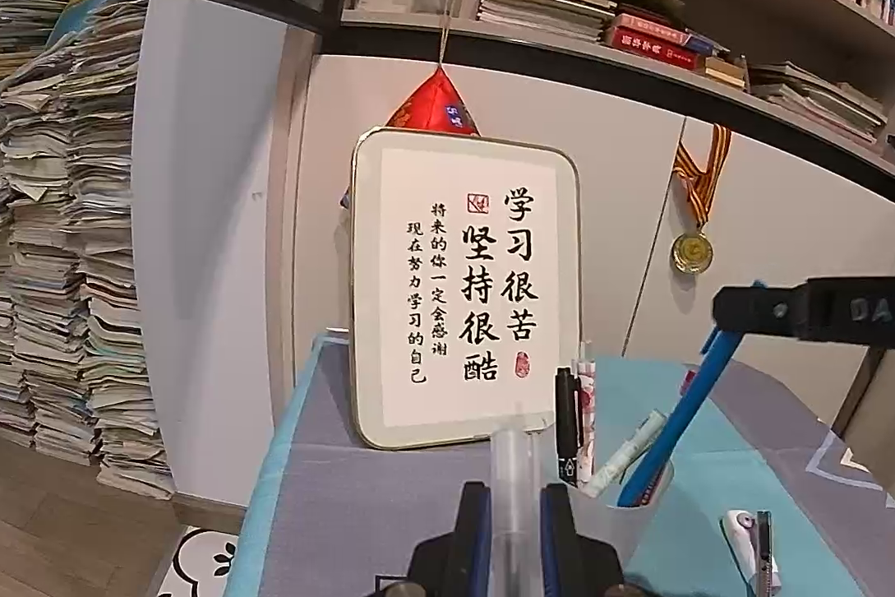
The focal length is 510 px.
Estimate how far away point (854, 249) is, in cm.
73.6
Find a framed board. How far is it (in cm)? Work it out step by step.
Pixel: (466, 319)
Opposite edges: (465, 136), (465, 440)
Apparent size = 440 - 136 = 304 px
Actual size ≈ 23.7 cm
Depth = focal length · actual size / apparent size = 510 · 23.7 / 304 = 39.8 cm
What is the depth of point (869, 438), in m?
0.895
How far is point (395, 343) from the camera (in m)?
0.354
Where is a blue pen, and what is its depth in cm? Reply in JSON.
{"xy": [721, 344], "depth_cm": 19.7}
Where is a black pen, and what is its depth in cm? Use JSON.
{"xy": [566, 386], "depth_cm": 26.2}
